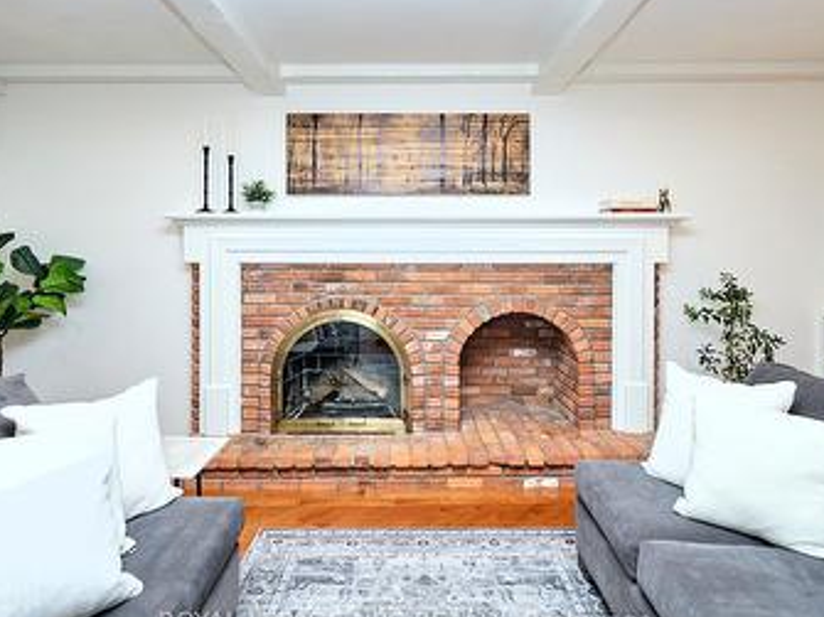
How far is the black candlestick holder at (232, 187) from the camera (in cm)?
403.1
